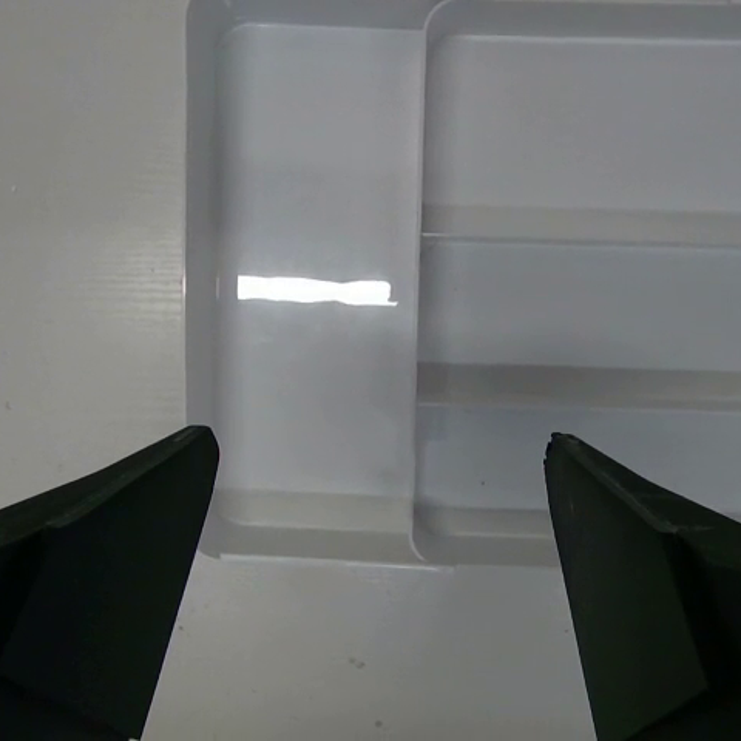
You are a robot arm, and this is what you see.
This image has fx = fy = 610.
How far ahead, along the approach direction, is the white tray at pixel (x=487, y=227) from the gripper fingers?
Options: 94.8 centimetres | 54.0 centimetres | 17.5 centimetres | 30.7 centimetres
17.5 centimetres
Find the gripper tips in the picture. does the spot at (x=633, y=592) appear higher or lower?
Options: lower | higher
lower
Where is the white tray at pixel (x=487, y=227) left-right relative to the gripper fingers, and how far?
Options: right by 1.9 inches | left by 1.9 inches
right by 1.9 inches
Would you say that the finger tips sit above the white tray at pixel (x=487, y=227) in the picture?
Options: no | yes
no
